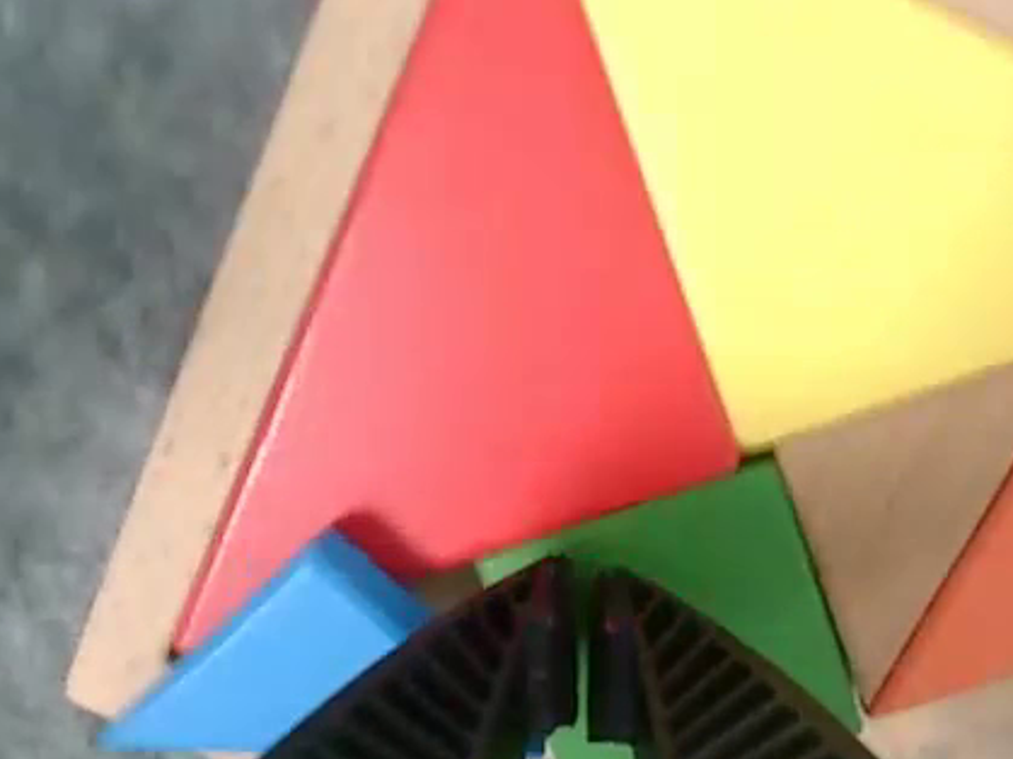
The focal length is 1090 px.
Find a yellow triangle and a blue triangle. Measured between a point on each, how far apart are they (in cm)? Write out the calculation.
Yellow triangle: pixel (905, 206), depth: about 11.4 cm
Blue triangle: pixel (330, 615), depth: about 11.9 cm
Gap across the image: about 7.5 cm
Depth gap = 11.9 - 11.4 = 0.5 cm
Straight-line distance = sqrt(gap across the image^2 + depth gap^2) = sqrt(7.5^2 + 0.5^2) = 7.5 cm
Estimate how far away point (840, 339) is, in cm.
11.7
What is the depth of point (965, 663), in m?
0.127
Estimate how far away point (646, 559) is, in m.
0.123
